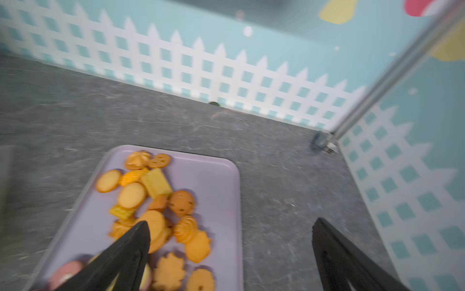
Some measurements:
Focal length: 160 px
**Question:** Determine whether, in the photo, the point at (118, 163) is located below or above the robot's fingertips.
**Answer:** above

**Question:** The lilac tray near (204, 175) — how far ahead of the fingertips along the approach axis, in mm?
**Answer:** 222mm

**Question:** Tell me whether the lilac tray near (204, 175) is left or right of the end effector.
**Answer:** left

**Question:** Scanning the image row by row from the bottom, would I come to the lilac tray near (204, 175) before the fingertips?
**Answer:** no

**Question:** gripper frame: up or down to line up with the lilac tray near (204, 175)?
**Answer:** down

